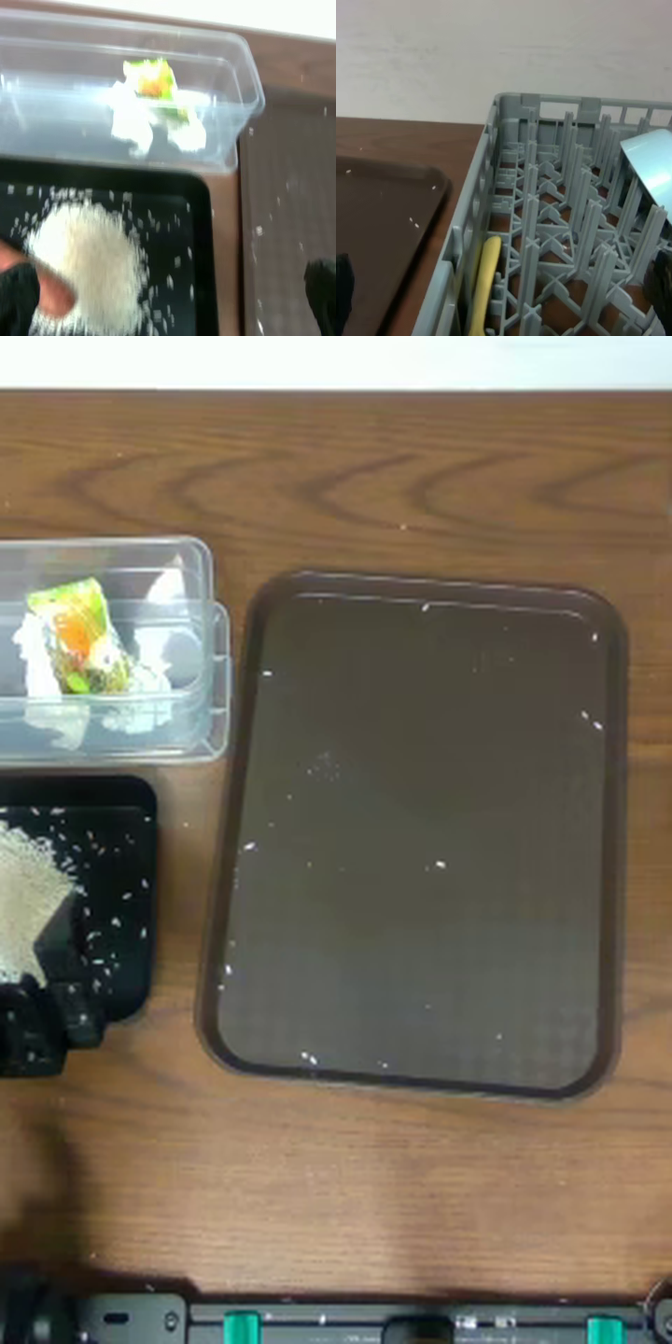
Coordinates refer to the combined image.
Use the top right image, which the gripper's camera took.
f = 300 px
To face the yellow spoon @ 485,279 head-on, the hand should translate 0.011 m left and 0.126 m down.
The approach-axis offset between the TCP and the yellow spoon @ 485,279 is 0.125 m.
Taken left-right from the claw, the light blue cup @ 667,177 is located 0.158 m right.
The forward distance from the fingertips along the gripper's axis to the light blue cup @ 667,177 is 0.180 m.
